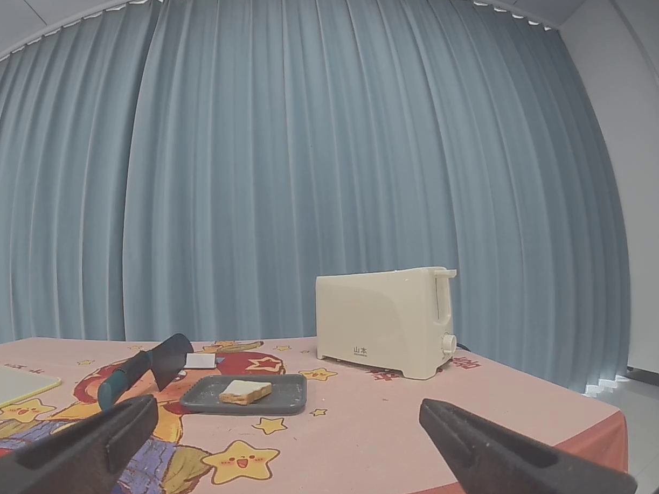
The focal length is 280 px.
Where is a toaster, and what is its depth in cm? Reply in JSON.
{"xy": [393, 317], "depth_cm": 39.7}
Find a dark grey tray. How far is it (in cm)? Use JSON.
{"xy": [289, 403], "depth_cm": 32.2}
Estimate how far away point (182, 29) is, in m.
1.298
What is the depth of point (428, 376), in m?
0.362
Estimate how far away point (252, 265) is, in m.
1.236
